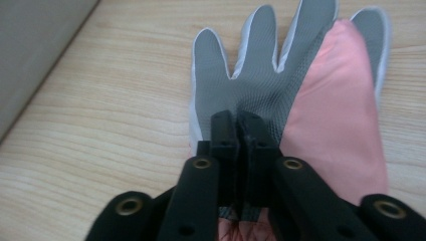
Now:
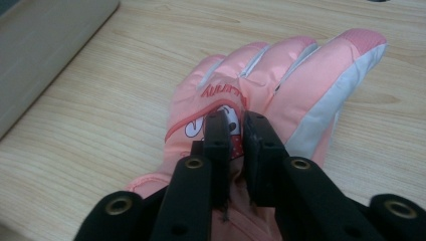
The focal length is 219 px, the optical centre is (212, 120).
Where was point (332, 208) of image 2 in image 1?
on the gripper
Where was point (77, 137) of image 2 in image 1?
[66, 143]
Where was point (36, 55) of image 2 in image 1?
[11, 60]
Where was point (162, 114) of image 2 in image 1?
[156, 104]
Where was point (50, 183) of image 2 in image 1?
[40, 199]
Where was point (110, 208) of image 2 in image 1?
on the gripper
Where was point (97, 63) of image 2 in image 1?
[83, 61]
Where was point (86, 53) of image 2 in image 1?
[71, 53]
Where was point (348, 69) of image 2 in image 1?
moved
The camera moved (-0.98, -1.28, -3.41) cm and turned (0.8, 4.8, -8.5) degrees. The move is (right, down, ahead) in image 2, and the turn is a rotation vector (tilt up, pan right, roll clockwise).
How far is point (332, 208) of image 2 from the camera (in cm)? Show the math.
Same point in image 1: it moves with the camera, so can't triangulate
Estimated depth ≈ 5.2 cm
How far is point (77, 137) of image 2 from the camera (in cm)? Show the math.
Same point in image 1: (66, 143)
Lens distortion: small
Corrected for the turn = (66, 143) rotated by (-0.8, -4.8, 8.5) degrees = (36, 123)
Parallax in x = 36 − 77 = -41 px
Pixels from centre = 36 − 212 = -176 px
Depth = (focal length × move right − pixels from centre × move ahead) / parallax = (219 × (-0.98) − (-176) × (-3.41)) / (-41) = (-214.62 − 600.16) / (-41) = -814.78 / (-41) = 19.9 cm
